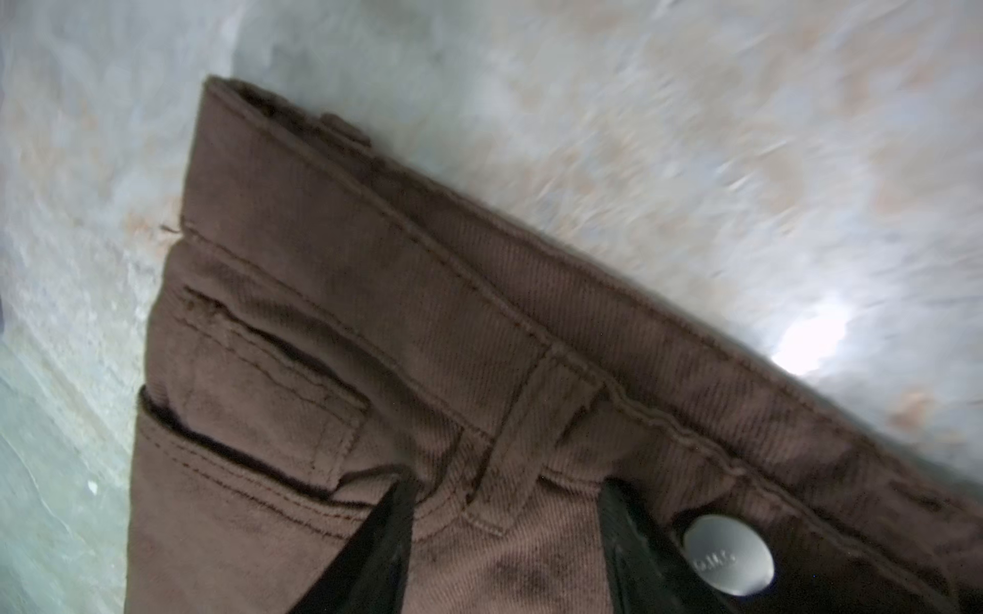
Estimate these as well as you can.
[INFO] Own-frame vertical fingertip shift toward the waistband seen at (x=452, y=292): up
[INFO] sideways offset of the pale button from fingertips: right by 5.4 centimeters
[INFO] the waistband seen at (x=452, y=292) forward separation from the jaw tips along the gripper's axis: 2.2 centimeters
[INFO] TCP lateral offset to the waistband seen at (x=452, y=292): left by 1.3 centimeters
